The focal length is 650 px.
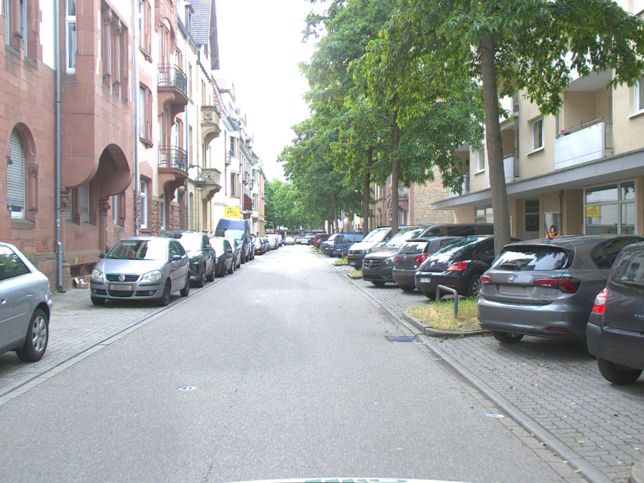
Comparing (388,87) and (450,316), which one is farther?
(388,87)

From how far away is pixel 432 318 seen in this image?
11240 millimetres

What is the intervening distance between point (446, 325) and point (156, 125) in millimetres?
21606

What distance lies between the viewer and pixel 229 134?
199ft

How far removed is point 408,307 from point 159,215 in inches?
713

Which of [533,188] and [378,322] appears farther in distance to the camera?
[533,188]

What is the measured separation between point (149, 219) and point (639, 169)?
1927 centimetres

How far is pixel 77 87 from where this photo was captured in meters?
17.0

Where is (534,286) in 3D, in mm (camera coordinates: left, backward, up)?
(-2740, -8376, -553)

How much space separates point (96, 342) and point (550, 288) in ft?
20.2

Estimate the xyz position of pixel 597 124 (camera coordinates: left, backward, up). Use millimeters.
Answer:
(-10181, -23999, 4119)

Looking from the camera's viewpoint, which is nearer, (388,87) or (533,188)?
(388,87)

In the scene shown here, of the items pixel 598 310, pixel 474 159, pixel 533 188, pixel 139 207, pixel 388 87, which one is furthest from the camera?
pixel 474 159

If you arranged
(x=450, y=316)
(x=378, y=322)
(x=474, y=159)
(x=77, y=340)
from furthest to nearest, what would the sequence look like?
(x=474, y=159) → (x=378, y=322) → (x=450, y=316) → (x=77, y=340)

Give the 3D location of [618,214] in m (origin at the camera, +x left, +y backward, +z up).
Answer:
(-9.11, -20.00, 0.79)

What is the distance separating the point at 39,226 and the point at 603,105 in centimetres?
1925

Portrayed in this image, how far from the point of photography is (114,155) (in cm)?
2005

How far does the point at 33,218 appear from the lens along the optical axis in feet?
51.6

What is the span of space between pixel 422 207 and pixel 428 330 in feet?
132

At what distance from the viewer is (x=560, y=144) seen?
77.3ft

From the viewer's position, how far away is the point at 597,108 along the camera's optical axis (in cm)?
2398

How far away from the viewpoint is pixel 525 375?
7.31 m

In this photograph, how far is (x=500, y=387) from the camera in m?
6.77
